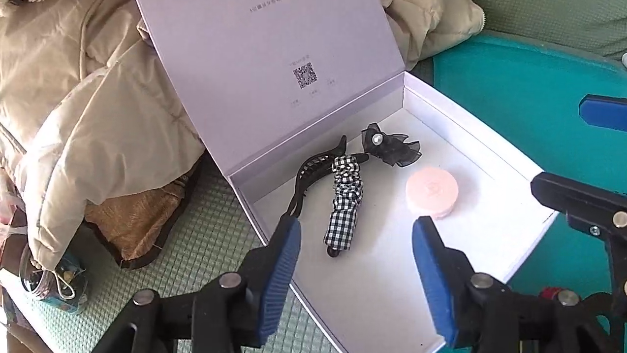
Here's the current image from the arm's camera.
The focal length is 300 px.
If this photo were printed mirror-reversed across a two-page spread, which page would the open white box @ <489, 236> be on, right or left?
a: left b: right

a

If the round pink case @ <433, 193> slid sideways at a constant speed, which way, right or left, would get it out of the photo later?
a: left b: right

a

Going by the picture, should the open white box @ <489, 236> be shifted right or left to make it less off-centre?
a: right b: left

b

